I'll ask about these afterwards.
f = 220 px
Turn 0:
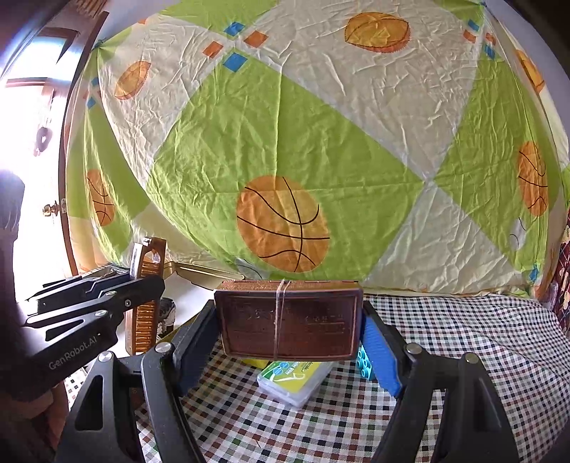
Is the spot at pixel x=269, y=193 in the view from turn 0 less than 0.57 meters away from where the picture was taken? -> yes
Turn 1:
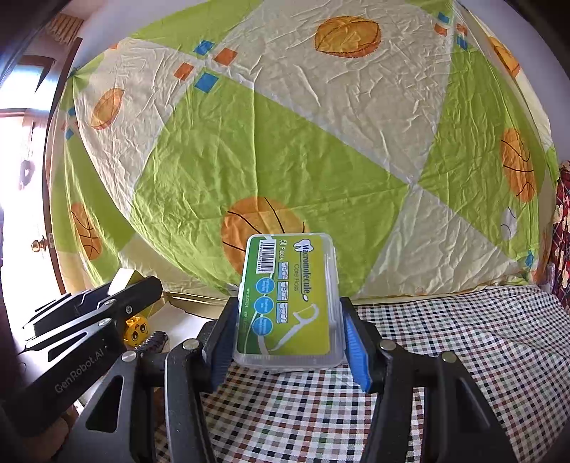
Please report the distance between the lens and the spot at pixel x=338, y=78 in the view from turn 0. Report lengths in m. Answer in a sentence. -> The camera is 0.268 meters from the spot at pixel x=338, y=78 in the view from turn 0.
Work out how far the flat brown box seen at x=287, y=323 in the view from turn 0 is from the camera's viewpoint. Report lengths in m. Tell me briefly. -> 0.100 meters, roughly.
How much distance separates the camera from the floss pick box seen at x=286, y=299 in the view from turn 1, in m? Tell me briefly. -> 0.104 meters or so.
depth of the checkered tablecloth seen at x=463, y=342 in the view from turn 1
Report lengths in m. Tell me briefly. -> Estimated at 0.208 meters.
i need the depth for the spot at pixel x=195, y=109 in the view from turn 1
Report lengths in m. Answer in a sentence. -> I'd say 0.304 meters.
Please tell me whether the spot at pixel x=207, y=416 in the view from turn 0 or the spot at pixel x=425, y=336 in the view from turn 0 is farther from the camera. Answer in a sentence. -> The spot at pixel x=425, y=336 in the view from turn 0 is the farther one.
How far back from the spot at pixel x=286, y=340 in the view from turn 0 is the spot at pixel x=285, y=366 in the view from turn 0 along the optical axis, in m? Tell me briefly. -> 0.094 meters farther.
